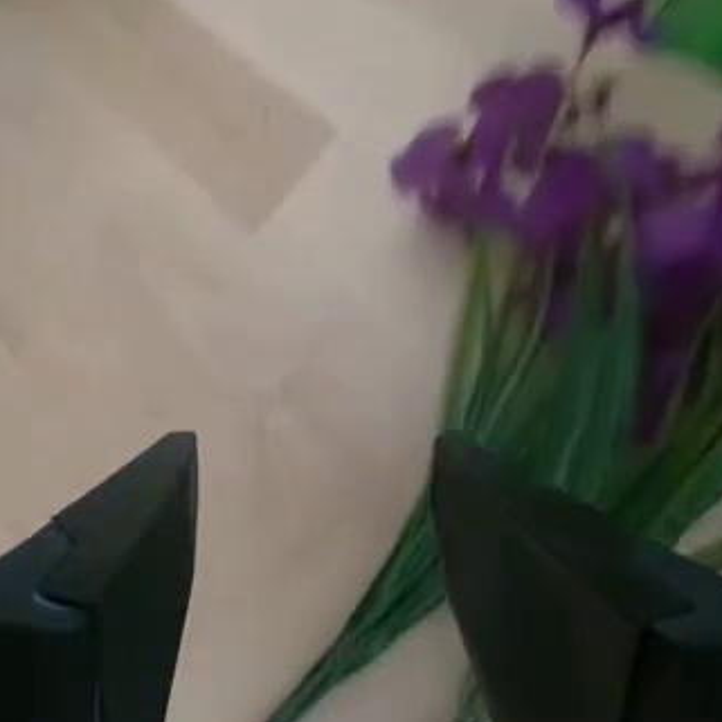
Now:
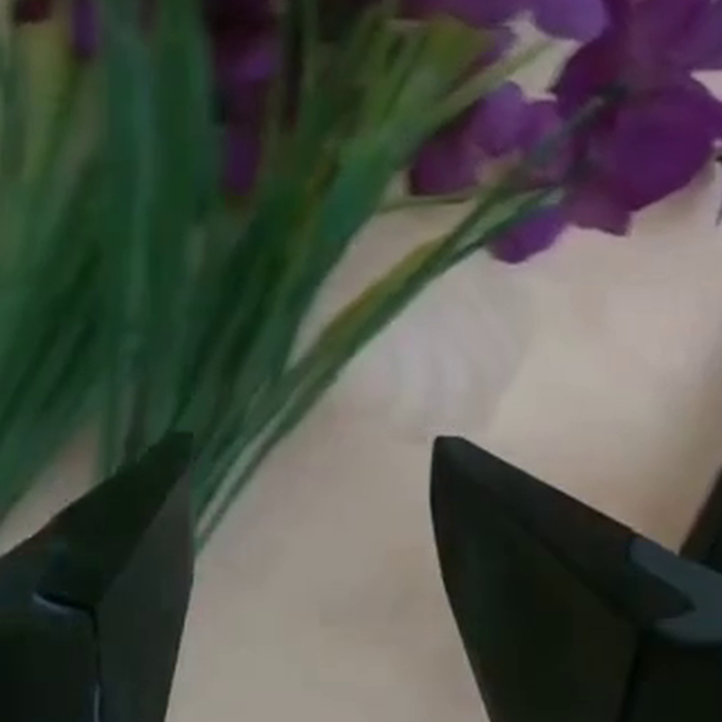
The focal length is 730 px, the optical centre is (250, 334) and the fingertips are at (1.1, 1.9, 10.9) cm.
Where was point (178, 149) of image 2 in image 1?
[606, 395]
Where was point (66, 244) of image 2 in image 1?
[513, 443]
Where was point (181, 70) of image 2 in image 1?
[614, 357]
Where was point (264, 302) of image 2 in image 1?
[651, 518]
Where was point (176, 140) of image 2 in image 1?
[606, 389]
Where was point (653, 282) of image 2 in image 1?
out of view
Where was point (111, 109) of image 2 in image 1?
[564, 370]
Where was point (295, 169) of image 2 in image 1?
[692, 431]
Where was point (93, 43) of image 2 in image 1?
[554, 332]
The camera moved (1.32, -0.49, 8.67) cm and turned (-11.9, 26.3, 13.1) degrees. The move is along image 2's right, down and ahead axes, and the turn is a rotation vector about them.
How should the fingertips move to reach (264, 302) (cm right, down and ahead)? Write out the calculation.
Match in image 1: (651, 518)
Lens distortion: small, but there's too little parallax to triangulate reliably
Depth ≈ 15.3 cm
Right of the camera = (x - centre x) * depth / focal length = (264 - 250) * 15.3 / 730 = 0.3 cm
Down from the camera = (y - centre y) * depth / focal length = (302 - 334) * 15.3 / 730 = -0.7 cm
Offset = (right, down, depth) - fingertips = (0.3, -0.7, 15.3) - (1.1, 1.9, 10.9) = (-0.8, -2.6, 4.4) cm
Between the fingers? no
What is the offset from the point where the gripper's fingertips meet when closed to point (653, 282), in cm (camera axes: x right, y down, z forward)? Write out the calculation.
Match in image 1: out of view, so can't triangulate
Depth ≈ 18.6 cm
Right of the camera ≈ 10.4 cm
Down from the camera ≈ -1.4 cm
Offset = (right, down, depth) - fingertips = (10.4, -1.4, 18.6) - (1.1, 1.9, 10.9) = (9.3, -3.3, 7.7) cm
Between the fingers? no
